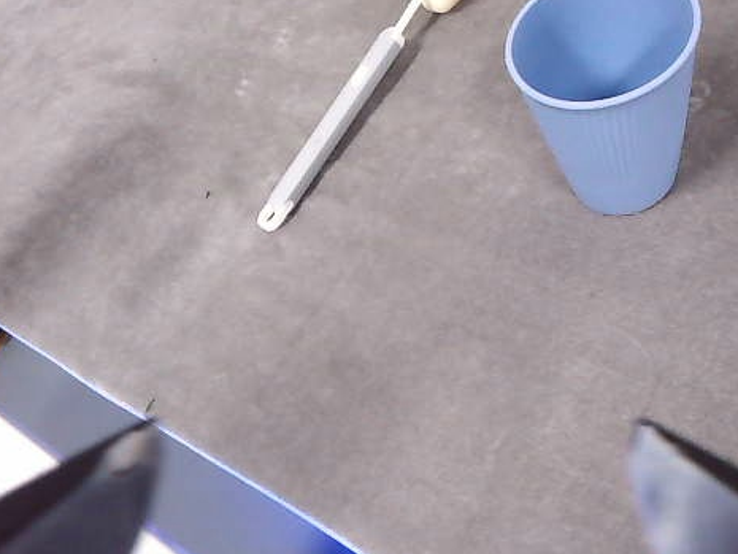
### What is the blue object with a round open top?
a plastic cup

### How far off is point column 59, row 64 from whoever took this picture? Roughly is fine.
roughly 70 centimetres

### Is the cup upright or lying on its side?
upright

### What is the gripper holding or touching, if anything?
The gripper is open and isn't holding anything.

### How far away from the viewer does the cup brush at column 372, row 62 sit? Roughly is fine.
roughly 50 centimetres

### Tell me if point column 703, row 210 is nearer to the camera than 20 centimetres. Return a boolean.
false

